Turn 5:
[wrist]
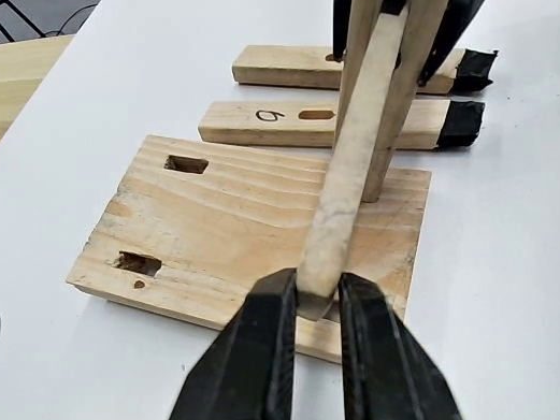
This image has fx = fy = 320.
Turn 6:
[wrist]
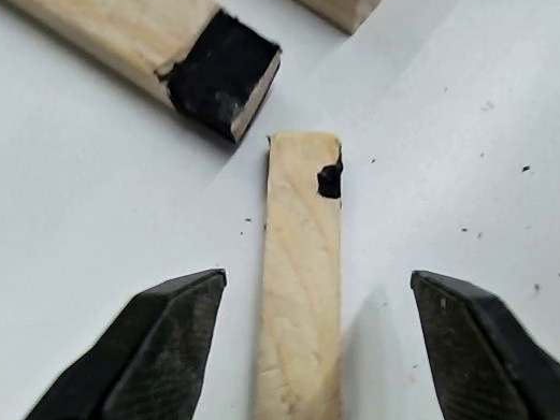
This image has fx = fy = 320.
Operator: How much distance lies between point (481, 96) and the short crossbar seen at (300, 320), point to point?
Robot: 119 mm
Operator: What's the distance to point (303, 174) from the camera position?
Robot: 115 mm
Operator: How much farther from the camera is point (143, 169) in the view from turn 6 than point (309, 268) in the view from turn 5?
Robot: 40 mm
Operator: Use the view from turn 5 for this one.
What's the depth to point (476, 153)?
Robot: 256 mm
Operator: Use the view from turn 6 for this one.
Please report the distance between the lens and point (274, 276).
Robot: 104 mm
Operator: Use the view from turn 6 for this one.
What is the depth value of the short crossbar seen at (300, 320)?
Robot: 99 mm
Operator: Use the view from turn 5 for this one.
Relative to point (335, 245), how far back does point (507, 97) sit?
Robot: 189 mm
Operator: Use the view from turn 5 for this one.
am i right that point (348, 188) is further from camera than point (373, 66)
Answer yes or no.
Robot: No
